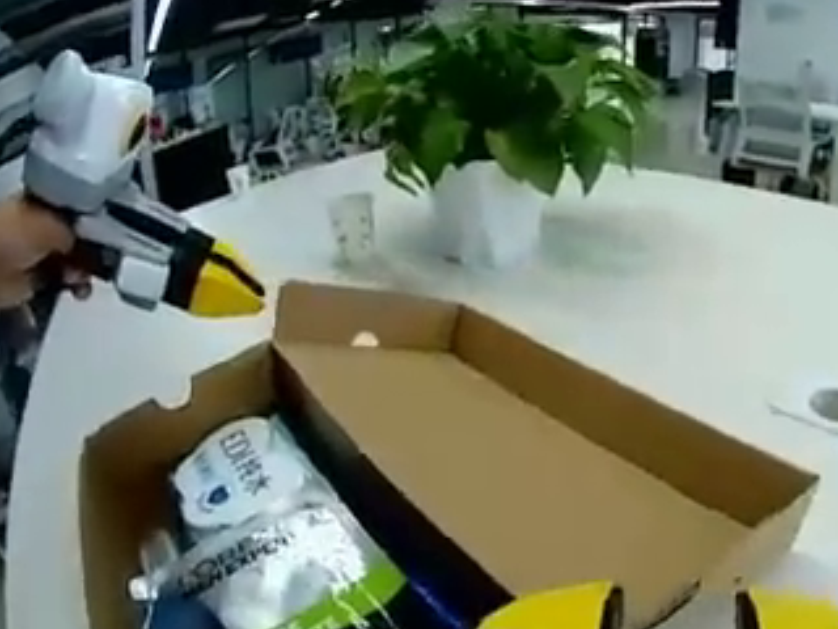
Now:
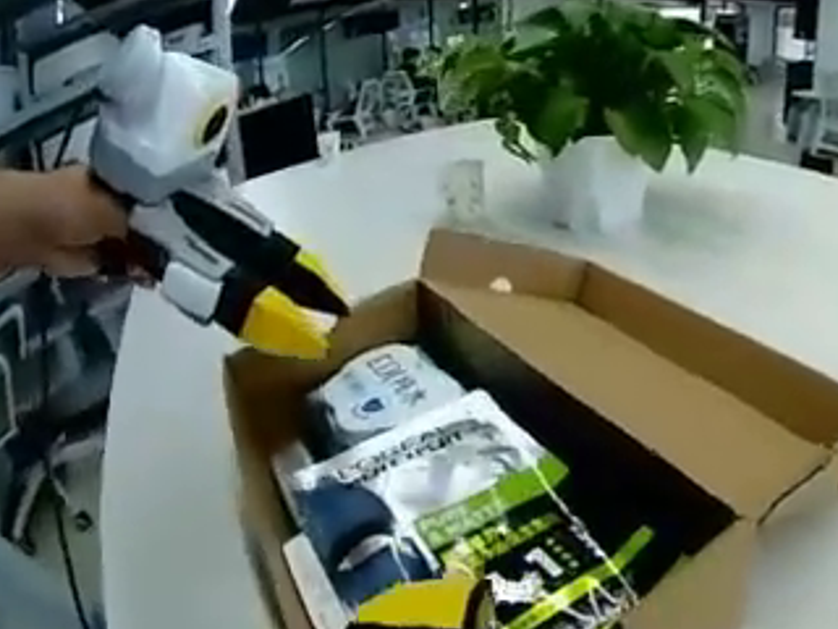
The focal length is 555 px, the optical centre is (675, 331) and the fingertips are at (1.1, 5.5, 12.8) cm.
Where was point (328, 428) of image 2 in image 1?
[181, 519]
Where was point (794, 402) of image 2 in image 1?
[688, 461]
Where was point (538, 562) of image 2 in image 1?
out of view
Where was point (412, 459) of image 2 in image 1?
[246, 565]
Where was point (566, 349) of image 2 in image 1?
[427, 417]
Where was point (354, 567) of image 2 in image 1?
out of view
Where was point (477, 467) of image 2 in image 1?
[311, 576]
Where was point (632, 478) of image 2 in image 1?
[469, 594]
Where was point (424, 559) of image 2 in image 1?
out of view
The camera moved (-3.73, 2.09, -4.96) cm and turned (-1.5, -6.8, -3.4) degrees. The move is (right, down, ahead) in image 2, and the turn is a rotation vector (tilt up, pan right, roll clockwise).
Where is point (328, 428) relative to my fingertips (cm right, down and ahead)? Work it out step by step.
Same point in image 1: (181, 519)
Lens distortion: too large to triangulate
Estimated depth ≈ 26.7 cm
Right of the camera ≈ -19.7 cm
Down from the camera ≈ 5.5 cm
From the fingertips = (right, down, depth) - fingertips = (-19.7, 5.5, 26.7) - (1.1, 5.5, 12.8) = (-20.8, 0.0, 13.9) cm
Between the fingers? no
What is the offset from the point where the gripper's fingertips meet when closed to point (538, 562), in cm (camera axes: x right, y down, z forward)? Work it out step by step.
Same point in image 1: out of view, so can't triangulate
Estimated depth ≈ 19.3 cm
Right of the camera ≈ -5.2 cm
Down from the camera ≈ 8.8 cm
From the fingertips = (right, down, depth) - fingertips = (-5.2, 8.8, 19.3) - (1.1, 5.5, 12.8) = (-6.3, 3.3, 6.5) cm
Between the fingers? no
